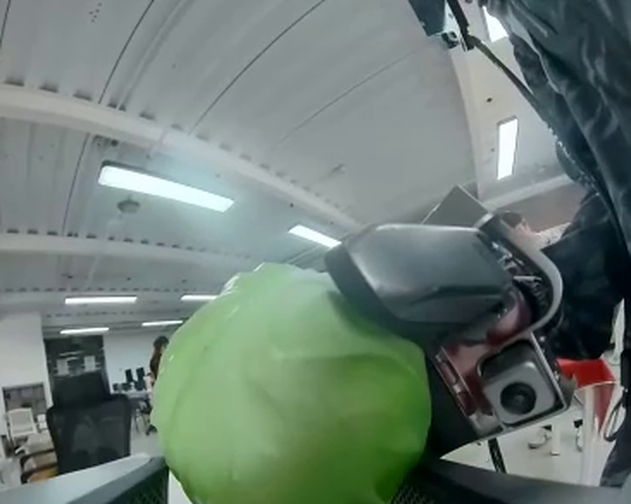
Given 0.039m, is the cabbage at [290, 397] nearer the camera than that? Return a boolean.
False

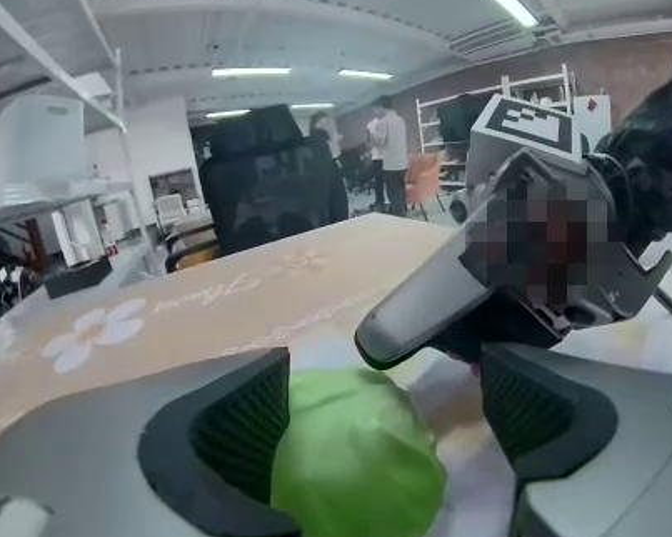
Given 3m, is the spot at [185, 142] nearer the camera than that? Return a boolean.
False

